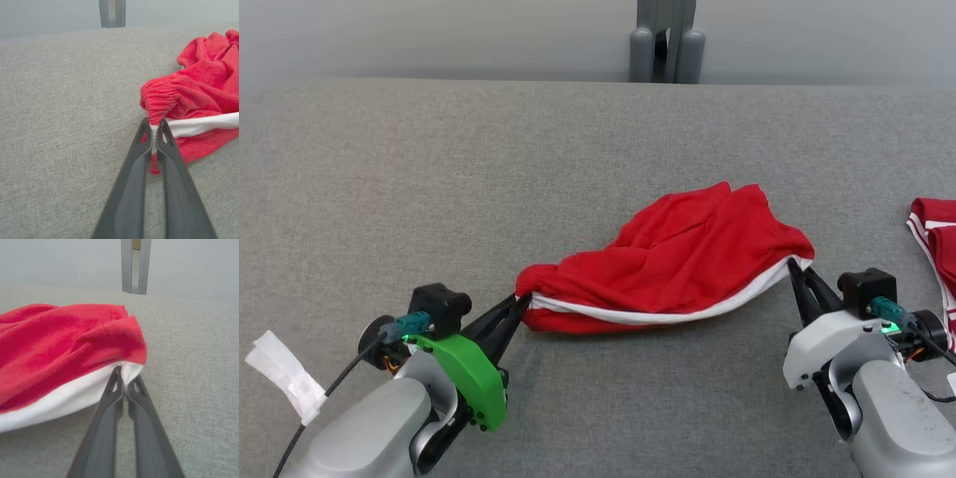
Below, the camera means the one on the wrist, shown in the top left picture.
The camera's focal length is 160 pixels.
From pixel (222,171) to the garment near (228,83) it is 0.094 m.
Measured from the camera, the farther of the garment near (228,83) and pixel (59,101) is pixel (59,101).
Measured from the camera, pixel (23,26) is 0.558 m away.
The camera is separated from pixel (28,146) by 0.176 m.
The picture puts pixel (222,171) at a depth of 0.155 m.
